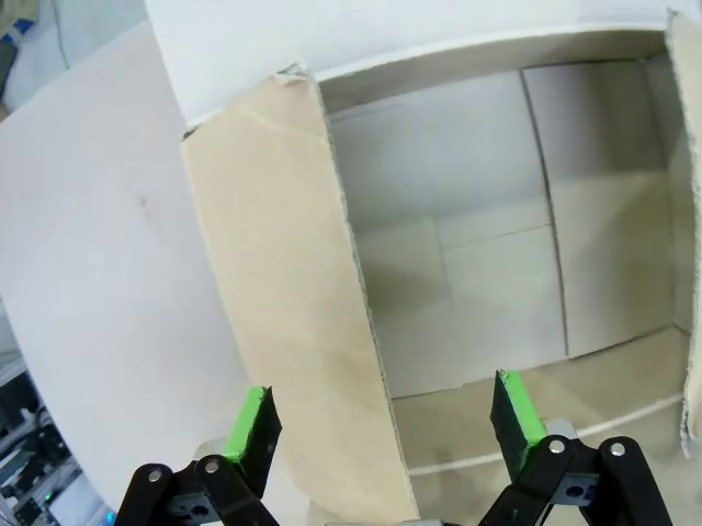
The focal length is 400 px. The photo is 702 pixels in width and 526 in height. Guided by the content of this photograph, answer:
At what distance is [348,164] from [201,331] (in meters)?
0.20

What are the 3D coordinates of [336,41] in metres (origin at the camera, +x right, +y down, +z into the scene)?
(-0.008, -0.117, 0.182)

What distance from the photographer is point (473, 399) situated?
12.06 inches

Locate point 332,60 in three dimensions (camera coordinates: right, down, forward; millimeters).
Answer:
(-9, -108, 187)

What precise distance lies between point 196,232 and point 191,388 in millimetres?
164

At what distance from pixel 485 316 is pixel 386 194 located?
0.418 feet

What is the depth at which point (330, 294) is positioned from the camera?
5.77 inches

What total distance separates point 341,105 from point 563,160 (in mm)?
173

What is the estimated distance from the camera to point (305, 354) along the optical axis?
0.18 metres

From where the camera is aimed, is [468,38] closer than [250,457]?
No

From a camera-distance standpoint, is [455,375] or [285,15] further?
[455,375]

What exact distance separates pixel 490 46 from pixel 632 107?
16.7cm

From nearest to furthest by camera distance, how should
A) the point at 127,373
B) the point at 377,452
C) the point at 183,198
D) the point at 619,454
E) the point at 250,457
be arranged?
the point at 619,454, the point at 250,457, the point at 377,452, the point at 183,198, the point at 127,373

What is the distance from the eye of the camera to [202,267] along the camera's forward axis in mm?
336

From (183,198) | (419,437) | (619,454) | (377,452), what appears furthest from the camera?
(183,198)

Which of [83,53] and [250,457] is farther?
[83,53]

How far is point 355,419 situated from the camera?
162 millimetres

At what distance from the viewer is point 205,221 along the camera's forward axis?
0.696 feet

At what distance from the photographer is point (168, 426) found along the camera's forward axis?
0.40m

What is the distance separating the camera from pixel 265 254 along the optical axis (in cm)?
17.2

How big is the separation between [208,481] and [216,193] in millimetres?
142

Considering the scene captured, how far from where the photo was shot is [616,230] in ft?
0.91

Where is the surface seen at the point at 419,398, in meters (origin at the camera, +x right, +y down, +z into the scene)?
(0.060, 0.113, 0.330)
